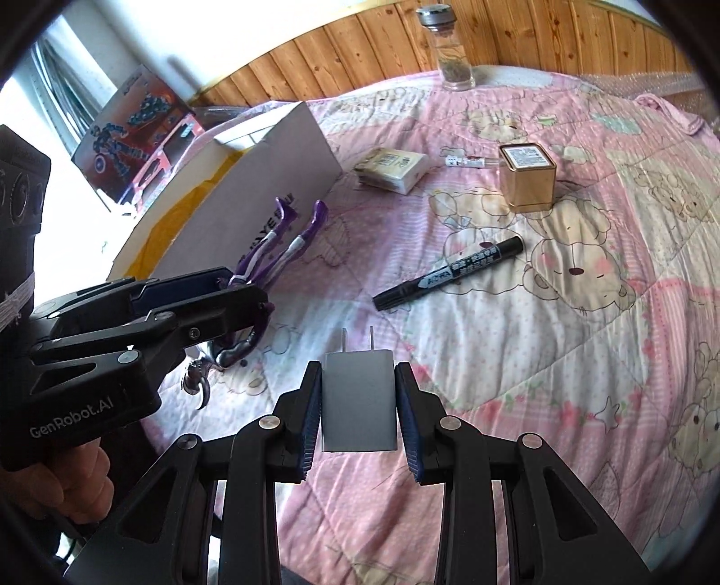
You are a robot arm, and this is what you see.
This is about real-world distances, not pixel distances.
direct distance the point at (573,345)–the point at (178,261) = 12.5 in
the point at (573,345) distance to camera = 5.9 in
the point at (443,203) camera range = 10.4 in
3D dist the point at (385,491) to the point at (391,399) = 4.0 in
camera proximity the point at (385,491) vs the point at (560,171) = the point at (385,491)
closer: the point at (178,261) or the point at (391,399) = the point at (391,399)
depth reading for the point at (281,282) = 11.6 in
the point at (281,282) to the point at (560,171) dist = 13.4 in
